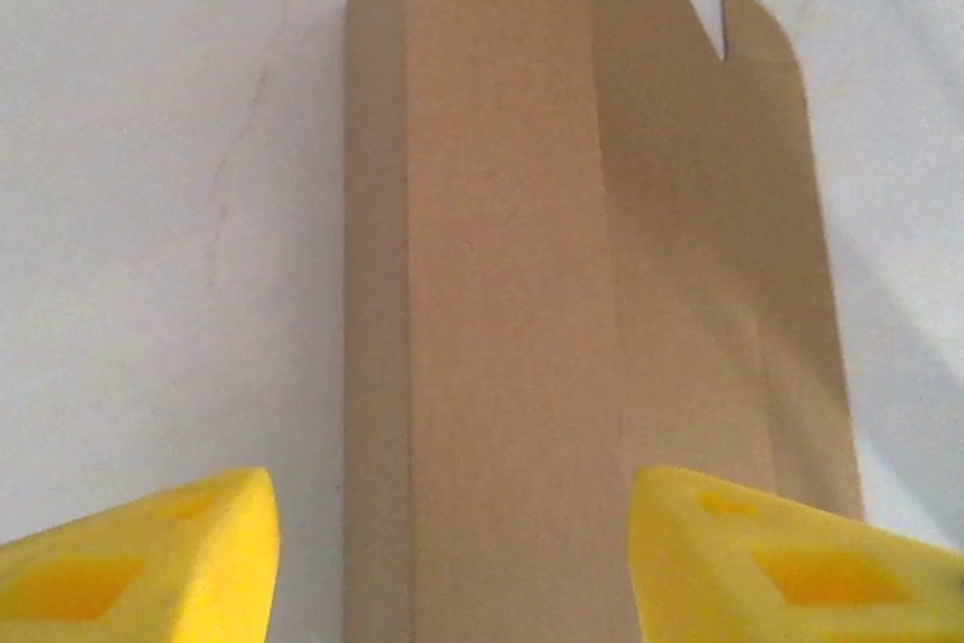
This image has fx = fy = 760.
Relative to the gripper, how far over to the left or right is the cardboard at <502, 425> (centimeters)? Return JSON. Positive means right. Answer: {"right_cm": 1.1}
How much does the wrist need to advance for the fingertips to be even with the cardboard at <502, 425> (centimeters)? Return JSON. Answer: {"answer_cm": 5.7}
